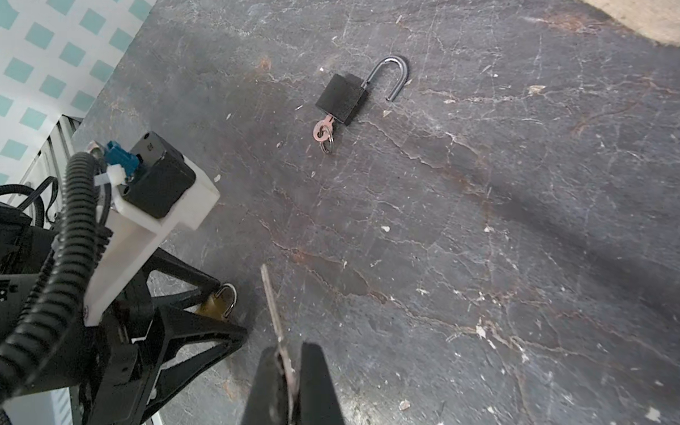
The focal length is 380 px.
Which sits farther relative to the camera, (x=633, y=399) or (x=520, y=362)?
(x=520, y=362)

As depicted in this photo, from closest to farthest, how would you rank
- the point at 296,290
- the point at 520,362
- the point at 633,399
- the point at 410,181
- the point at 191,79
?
the point at 633,399 < the point at 520,362 < the point at 410,181 < the point at 296,290 < the point at 191,79

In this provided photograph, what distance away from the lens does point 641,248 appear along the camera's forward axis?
0.188 metres

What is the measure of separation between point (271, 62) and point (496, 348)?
27.3 centimetres

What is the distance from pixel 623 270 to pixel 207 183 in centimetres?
20.1

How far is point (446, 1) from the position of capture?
0.859 feet

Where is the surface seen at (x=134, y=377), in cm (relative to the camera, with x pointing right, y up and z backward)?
(-11.1, -8.2, -20.5)

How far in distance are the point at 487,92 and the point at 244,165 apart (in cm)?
19.8

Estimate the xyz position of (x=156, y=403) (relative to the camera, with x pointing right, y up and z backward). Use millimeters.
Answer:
(-111, -106, -232)

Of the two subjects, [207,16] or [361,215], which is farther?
[207,16]

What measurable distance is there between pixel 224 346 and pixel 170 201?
0.121 meters

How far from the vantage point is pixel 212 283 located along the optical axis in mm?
296

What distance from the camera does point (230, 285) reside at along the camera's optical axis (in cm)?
30.1

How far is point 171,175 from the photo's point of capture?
18.3 cm

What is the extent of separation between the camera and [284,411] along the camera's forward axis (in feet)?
0.265

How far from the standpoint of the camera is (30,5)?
471 millimetres

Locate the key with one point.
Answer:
[272, 302]

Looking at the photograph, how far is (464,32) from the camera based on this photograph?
0.821ft
